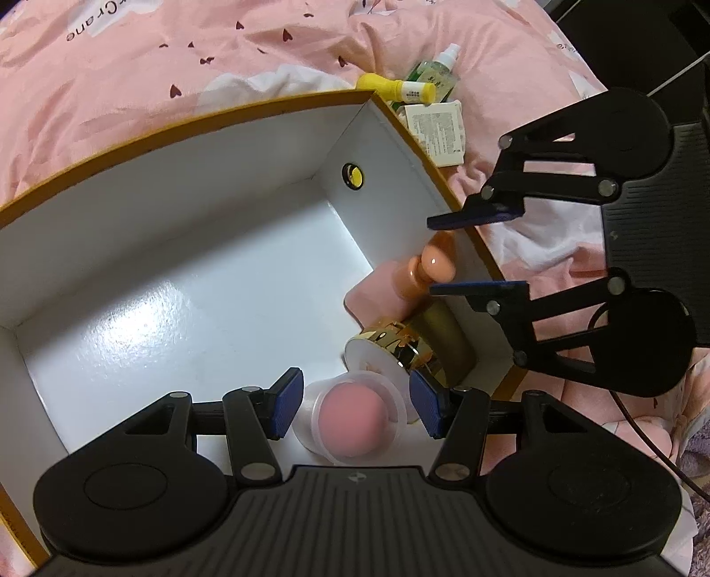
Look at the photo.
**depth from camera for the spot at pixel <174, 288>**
0.208 m.

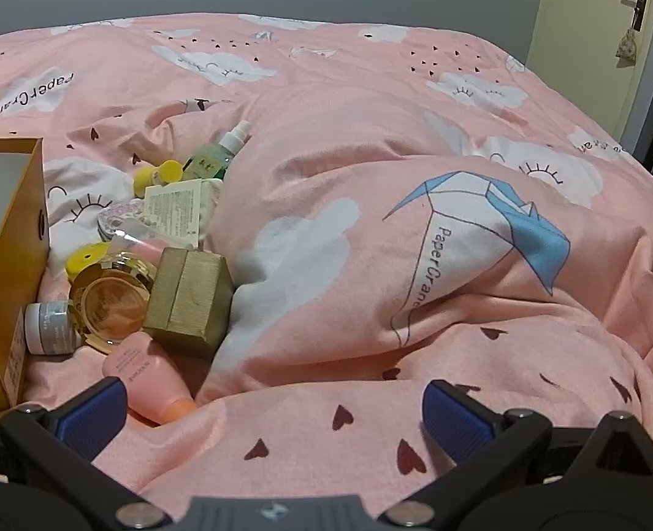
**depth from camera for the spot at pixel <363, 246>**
0.242 m.

